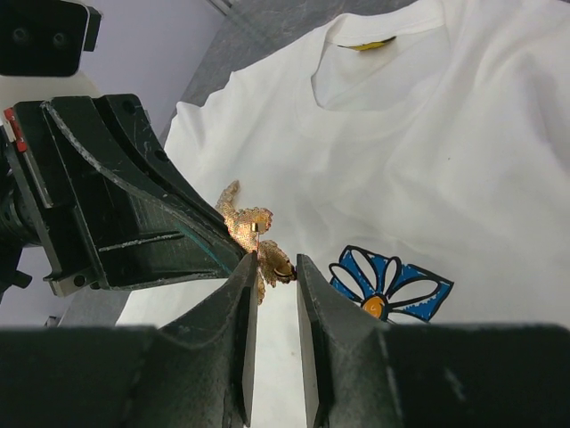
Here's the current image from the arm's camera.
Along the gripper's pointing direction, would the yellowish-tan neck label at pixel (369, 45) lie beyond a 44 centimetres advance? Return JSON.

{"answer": false}

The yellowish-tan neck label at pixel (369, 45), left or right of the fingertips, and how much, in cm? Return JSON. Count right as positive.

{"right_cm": 7.8}

